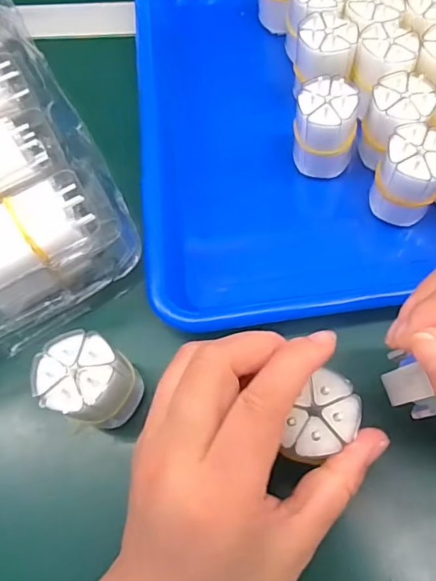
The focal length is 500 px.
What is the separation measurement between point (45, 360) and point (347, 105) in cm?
21.5

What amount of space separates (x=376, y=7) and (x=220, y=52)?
0.405ft

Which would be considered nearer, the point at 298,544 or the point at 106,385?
the point at 298,544

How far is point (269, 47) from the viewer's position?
1.264 ft

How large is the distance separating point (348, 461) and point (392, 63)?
0.770ft

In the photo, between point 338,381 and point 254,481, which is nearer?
point 254,481

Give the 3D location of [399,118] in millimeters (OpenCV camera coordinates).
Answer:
(107, -101, 278)

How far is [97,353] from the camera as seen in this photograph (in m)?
0.25

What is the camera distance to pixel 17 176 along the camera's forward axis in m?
0.28

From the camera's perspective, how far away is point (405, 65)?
0.954ft

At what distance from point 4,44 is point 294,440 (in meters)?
0.30

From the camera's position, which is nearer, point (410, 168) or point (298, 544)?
point (298, 544)

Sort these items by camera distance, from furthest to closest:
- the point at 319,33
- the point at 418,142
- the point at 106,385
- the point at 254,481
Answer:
the point at 319,33 > the point at 418,142 > the point at 106,385 > the point at 254,481

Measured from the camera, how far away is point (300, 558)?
0.20 metres

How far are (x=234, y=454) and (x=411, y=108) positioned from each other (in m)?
0.22

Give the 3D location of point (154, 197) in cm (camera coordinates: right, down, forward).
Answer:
(-3.9, -5.9, 31.4)

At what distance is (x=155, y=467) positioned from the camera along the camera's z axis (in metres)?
0.19

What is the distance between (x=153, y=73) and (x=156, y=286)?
170 mm

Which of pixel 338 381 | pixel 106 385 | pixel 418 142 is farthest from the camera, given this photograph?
pixel 418 142

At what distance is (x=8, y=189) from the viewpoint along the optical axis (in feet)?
0.94

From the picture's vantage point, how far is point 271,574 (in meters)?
0.20

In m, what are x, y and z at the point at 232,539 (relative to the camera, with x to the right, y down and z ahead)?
(0.006, 0.089, 0.184)

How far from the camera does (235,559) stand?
7.38 inches
